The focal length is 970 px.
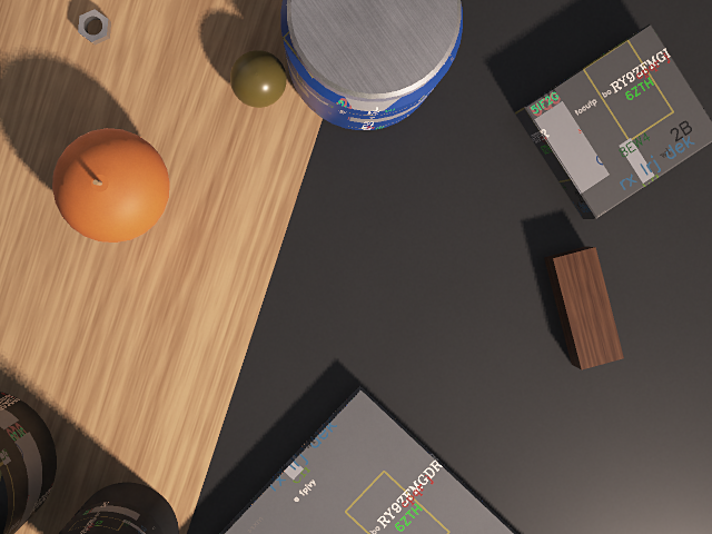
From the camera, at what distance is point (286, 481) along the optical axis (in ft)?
1.794

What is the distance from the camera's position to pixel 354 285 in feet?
1.843

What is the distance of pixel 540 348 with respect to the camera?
567 mm

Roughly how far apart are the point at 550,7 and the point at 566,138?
0.083 m

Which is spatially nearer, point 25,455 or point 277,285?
point 25,455

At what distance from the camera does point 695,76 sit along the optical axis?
565 mm

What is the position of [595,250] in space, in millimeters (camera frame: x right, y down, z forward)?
(135, -9, 545)

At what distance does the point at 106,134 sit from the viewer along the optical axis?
0.509 m

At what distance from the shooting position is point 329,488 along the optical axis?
0.548 metres

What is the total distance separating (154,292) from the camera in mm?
557

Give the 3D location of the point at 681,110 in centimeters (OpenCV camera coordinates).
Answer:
(18.1, -8.7, 53.7)

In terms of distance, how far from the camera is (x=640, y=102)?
53.6 centimetres

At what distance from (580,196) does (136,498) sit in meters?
0.298

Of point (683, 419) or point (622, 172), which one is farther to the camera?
point (683, 419)

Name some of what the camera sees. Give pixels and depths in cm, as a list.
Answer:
- box (617,124): 53.6 cm
- nut (86,21): 54.4 cm
- ball (258,79): 52.3 cm
- block (584,307): 54.5 cm

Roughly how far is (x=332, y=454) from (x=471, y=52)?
244mm

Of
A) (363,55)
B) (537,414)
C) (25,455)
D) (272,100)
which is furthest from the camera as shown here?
(537,414)

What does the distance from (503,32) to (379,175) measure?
10.9cm
